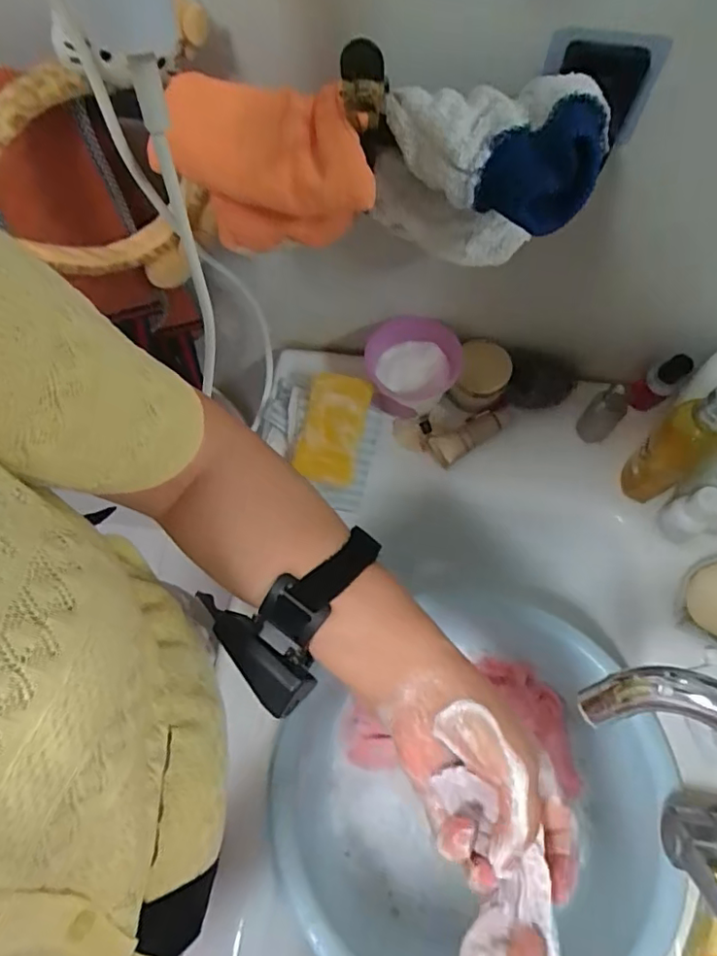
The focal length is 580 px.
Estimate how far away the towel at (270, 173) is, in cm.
35.2
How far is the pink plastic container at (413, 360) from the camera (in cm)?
56.2
